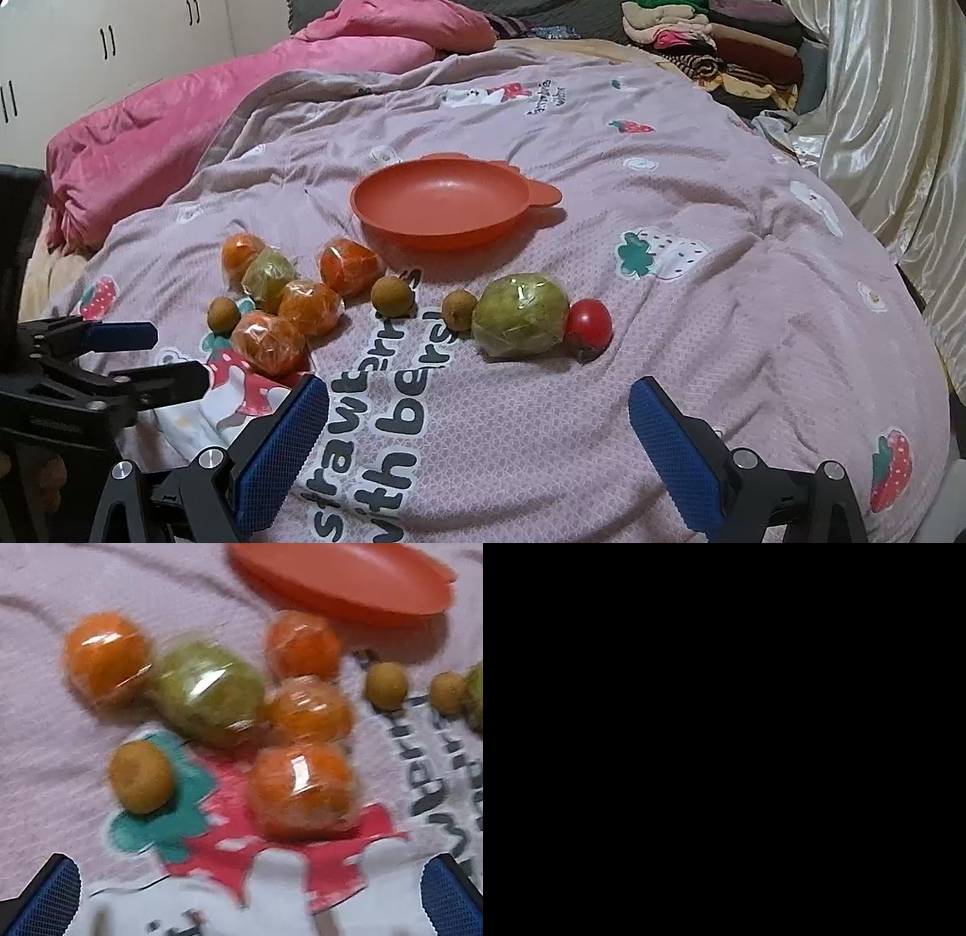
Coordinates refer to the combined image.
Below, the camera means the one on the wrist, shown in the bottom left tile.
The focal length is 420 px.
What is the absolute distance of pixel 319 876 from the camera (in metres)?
0.149

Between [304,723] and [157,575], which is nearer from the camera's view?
[304,723]

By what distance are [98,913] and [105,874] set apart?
0.014 metres

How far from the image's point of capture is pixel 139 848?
0.483 ft

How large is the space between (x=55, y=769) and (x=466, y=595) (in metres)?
0.300

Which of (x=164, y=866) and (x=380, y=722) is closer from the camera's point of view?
(x=164, y=866)

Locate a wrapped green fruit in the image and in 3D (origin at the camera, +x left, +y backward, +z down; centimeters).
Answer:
(211, 702), at (1.1, -15.9, -1.4)

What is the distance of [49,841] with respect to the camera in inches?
5.50

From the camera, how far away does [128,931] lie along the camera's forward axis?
5.08 inches

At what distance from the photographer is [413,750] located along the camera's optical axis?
0.647 feet

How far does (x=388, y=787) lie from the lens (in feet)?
0.595

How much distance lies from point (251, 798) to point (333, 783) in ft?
0.101

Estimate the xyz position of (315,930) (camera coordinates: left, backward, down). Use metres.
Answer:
(-0.026, -0.139, 0.068)

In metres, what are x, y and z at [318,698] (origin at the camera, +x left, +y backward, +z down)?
(-0.032, -0.171, -0.017)

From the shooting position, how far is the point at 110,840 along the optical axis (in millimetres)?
146

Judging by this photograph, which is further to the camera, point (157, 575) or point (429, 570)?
point (429, 570)

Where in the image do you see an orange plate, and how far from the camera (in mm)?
[333, 568], 267 mm

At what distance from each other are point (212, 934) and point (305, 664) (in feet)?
0.401

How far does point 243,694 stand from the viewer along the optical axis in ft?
0.531
